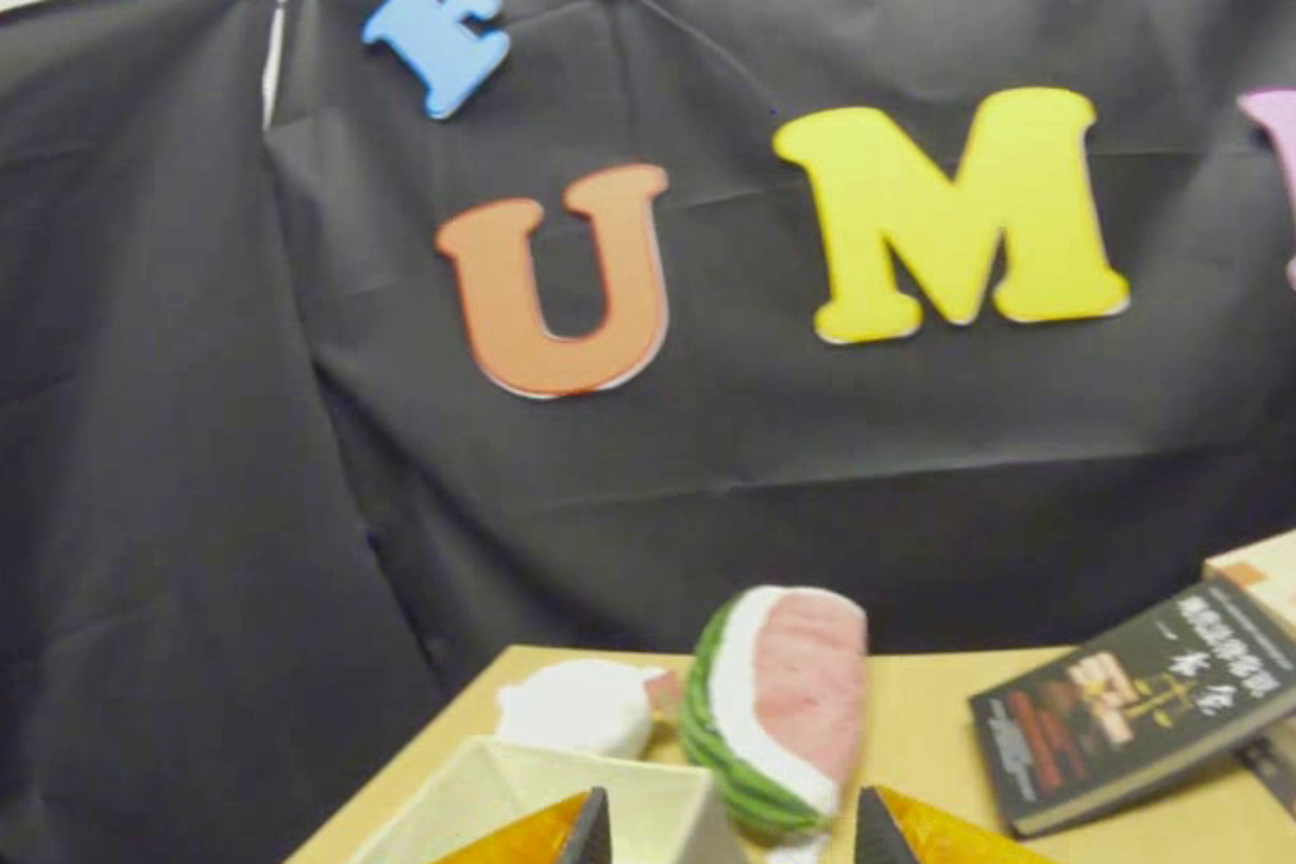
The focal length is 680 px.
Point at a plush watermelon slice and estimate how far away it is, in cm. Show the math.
Pixel: (774, 678)
Opposite edges: (683, 708), (863, 716)
Size in pixels = sqrt((863 - 683)^2 + (716 - 708)^2) = 180 px
Real size ≈ 14.7 cm
Distance from the camera = focal length * real size / size in pixels = 680 * 14.7 / 180 = 55.5 cm
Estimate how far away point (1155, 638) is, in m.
0.489
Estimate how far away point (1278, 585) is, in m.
0.455
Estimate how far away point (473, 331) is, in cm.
86.4
